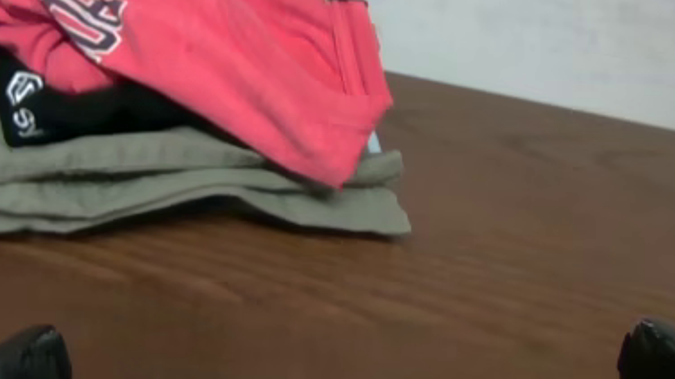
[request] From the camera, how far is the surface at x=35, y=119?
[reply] 31 centimetres
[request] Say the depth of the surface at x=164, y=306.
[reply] 31 centimetres
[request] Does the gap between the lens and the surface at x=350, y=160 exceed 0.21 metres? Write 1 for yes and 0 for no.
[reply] 1
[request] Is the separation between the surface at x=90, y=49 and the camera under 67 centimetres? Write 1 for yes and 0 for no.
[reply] 1
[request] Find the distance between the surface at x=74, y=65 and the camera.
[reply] 31 centimetres
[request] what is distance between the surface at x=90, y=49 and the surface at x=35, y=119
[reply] 5 centimetres
